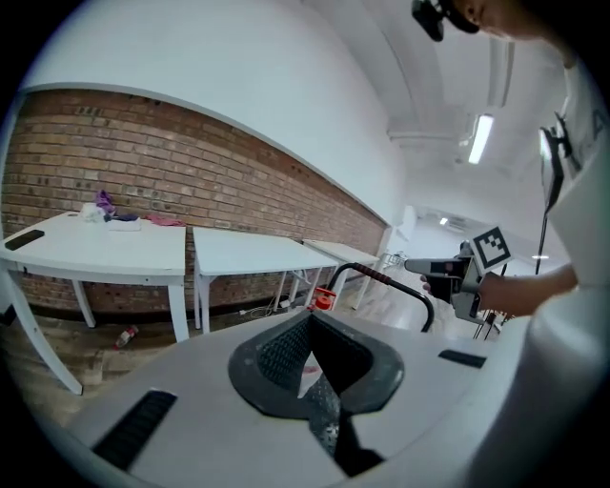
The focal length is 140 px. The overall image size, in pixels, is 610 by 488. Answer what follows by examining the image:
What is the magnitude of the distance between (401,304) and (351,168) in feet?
7.83

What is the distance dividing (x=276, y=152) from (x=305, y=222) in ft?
2.28

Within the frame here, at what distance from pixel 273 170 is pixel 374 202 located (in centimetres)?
169.2

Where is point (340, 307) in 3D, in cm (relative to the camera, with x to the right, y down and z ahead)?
(42.5, 83.9, 172.7)

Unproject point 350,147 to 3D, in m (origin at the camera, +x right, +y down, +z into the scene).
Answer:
(0.452, -1.005, 1.332)

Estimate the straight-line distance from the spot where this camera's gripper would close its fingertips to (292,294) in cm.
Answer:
153.2

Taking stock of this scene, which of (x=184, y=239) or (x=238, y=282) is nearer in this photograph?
(x=184, y=239)

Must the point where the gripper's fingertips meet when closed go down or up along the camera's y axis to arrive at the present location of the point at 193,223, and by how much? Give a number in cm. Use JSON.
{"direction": "up", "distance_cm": 17.0}

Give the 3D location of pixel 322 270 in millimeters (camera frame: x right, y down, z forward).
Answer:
(206, 386, 1939)

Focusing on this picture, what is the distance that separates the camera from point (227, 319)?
1035mm

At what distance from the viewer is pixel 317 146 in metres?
1.06

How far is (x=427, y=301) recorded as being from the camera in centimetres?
45.0

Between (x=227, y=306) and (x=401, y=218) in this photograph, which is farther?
(x=401, y=218)

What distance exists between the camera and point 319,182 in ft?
4.58

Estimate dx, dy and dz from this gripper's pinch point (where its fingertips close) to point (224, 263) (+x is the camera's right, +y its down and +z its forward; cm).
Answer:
(-30.3, 2.3, 35.9)

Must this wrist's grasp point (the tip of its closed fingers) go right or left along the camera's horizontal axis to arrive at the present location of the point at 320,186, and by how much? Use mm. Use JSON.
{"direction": "right", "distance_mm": 128}

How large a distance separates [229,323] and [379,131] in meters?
2.90

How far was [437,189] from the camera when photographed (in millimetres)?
2573

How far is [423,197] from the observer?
2806mm

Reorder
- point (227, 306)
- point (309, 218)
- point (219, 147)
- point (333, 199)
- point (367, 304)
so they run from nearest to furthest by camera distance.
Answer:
point (219, 147)
point (227, 306)
point (309, 218)
point (333, 199)
point (367, 304)

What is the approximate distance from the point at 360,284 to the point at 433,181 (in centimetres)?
299.0

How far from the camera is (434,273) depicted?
0.19 m

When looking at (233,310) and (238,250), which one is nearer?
(238,250)

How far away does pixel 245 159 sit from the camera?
2.829 feet

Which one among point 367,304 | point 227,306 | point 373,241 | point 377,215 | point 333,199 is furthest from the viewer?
point 373,241

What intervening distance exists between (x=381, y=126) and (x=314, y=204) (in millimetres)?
1706

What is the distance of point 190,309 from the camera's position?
2.840 feet
